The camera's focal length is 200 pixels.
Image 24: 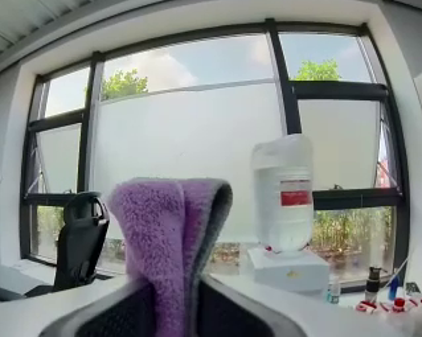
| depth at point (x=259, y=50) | 5 ft |
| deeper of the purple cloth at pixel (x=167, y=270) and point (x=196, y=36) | point (x=196, y=36) |
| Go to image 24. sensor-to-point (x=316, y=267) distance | 2 ft |
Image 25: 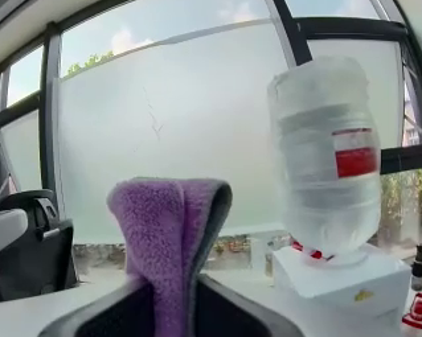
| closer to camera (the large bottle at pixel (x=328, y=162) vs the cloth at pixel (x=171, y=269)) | the cloth |
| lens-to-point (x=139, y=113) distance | 4 ft |
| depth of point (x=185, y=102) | 4 ft |
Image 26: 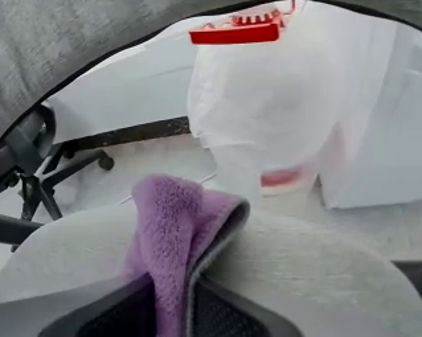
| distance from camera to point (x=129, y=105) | 2 ft |
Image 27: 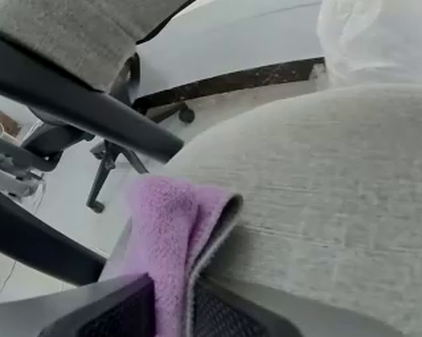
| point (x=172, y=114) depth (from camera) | 3 ft |
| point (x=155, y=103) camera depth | 3 ft |
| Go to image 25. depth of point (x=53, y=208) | 2 ft |
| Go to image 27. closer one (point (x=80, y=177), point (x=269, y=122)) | point (x=269, y=122) |
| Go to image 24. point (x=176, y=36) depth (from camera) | 5 ft |
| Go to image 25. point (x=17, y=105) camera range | 4 ft |
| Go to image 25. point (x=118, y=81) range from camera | 4 ft |
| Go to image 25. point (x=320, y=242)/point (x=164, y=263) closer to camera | point (x=164, y=263) |
